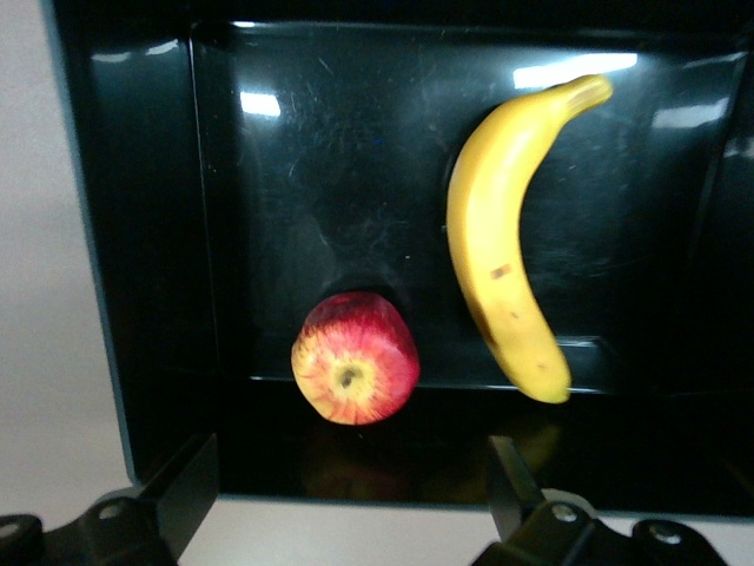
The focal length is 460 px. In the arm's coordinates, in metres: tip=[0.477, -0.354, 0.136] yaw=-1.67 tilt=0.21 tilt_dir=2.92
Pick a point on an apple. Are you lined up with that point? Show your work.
Apple: at (354, 374)
Where the gripper would land: (364, 363)
Gap right in the image ≈ -0.005 m
Gap up in the image ≈ -0.007 m
Image right, in the arm's axes = (cos(yaw), sin(yaw)) = (cos(-1.67), sin(-1.67)) = (-0.099, -0.995)
Image up, in the arm's axes = (-sin(yaw), cos(yaw)) = (0.995, -0.099)
Move = gap right * image right + gap up * image up = -0.005 * (-0.099, -0.995) + (-0.007) * (0.995, -0.099) = (-0.006, 0.006) m
Goal = tip + move = (0.477, -0.354) + (-0.006, 0.006) = (0.471, -0.348) m
Length of the move = sqrt((-0.006)^2 + 0.006^2) = 0.008 m
Lined up (within 0.02 m)? 0.008 < 0.02, so yes
